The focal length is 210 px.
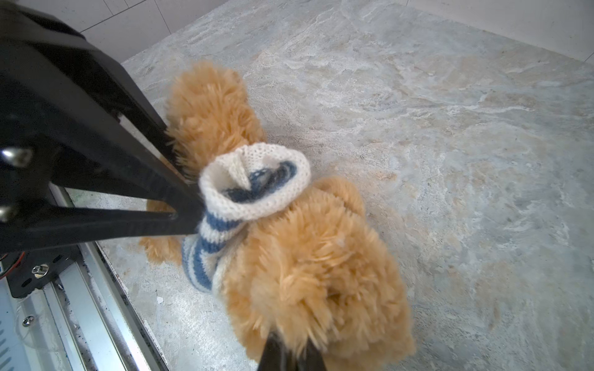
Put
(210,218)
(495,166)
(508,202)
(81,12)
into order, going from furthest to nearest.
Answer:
(81,12) → (495,166) → (508,202) → (210,218)

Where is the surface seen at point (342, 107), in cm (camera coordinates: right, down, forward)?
(9.1, -14.0, 34.0)

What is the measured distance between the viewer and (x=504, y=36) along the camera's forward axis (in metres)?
0.387

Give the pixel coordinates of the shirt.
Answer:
(254, 189)

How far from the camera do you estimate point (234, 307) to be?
89mm

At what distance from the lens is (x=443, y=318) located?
20.7cm

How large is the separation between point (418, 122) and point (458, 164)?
7.9cm

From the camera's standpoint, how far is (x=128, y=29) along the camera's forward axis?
480 mm

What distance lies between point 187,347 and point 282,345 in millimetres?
199

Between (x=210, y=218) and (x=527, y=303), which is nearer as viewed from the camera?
(x=210, y=218)

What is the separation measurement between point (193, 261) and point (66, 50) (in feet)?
0.353

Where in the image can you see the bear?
[321, 273]

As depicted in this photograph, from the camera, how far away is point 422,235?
243 mm

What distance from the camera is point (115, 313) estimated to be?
0.761 ft

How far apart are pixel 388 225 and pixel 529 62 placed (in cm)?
39.0

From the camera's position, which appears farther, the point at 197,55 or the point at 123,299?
the point at 197,55

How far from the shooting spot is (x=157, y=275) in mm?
248

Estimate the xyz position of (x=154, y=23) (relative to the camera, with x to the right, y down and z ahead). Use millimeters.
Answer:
(-316, -397, 505)

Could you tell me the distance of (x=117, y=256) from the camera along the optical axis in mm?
262
